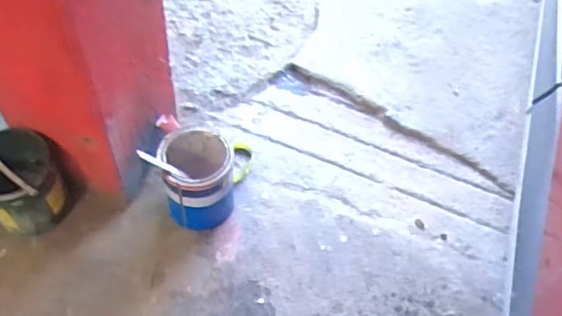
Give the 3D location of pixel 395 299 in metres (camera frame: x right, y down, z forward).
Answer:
(0.270, 0.334, 1.292)

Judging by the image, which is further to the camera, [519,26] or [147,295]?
[519,26]

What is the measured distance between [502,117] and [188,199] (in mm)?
1021

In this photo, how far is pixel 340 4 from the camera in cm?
193.0

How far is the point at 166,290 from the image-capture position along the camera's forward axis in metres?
1.254

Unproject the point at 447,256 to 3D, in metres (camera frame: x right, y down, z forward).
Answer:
(0.417, 0.248, 1.372)

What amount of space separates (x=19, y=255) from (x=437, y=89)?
1267 millimetres

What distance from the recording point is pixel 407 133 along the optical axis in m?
1.623

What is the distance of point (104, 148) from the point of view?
1.208 meters

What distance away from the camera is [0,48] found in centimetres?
100.7

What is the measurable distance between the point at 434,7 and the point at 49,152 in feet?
4.564

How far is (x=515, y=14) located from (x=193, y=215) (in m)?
1.399

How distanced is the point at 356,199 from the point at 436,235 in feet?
0.730

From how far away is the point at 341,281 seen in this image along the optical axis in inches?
51.58

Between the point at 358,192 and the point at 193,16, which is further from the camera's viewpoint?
the point at 193,16

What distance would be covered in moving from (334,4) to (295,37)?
228 mm

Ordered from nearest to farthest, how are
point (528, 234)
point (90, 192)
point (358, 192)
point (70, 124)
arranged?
point (528, 234) → point (70, 124) → point (90, 192) → point (358, 192)

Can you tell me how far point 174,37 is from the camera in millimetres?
1712

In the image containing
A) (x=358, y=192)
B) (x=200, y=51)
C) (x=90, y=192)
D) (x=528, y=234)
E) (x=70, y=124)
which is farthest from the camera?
(x=200, y=51)

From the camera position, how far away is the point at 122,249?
4.227ft

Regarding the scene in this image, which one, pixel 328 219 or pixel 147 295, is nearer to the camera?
pixel 147 295

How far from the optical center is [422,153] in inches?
62.32

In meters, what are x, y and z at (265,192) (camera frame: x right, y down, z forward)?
(-0.040, 0.089, 1.425)
